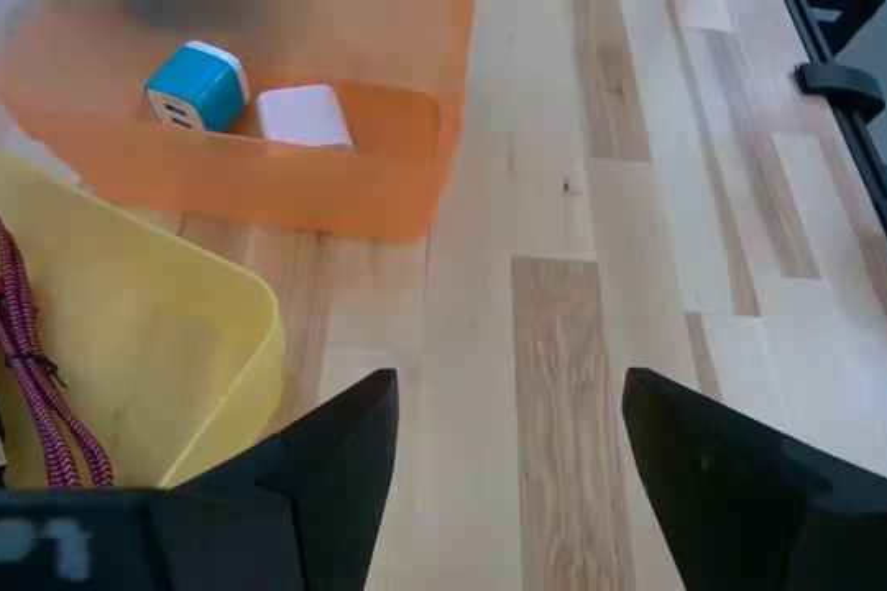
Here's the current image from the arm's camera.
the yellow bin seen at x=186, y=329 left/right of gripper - left
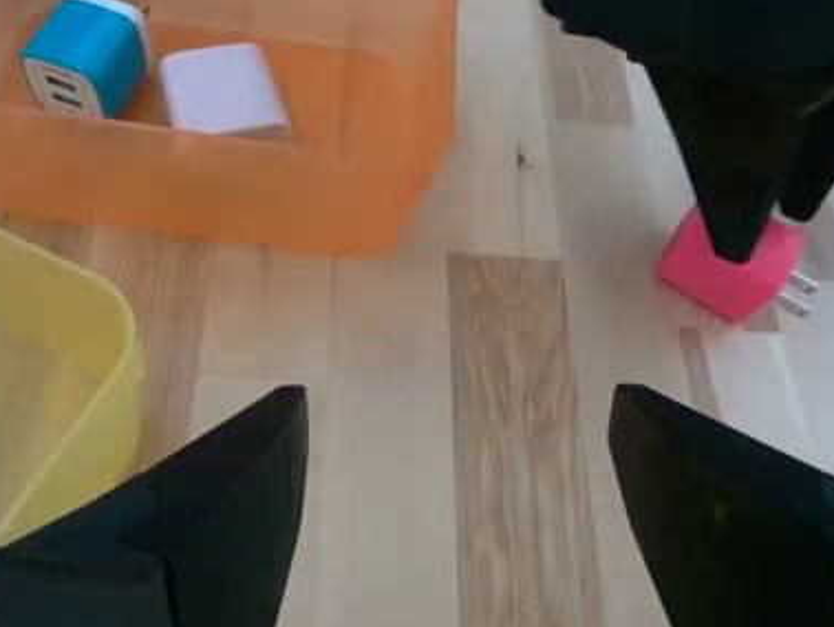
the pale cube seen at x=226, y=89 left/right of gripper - left
